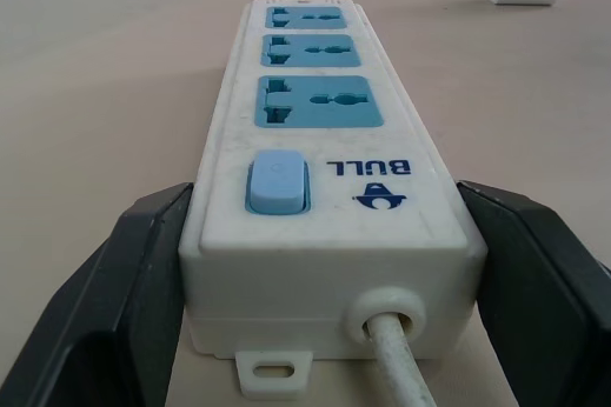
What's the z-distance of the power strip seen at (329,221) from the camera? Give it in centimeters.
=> 8.8 centimeters
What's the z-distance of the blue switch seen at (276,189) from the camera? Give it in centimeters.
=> 9.1 centimeters
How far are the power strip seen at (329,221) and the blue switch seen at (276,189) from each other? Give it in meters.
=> 0.012 meters
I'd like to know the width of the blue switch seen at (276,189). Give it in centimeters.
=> 1.1 centimeters
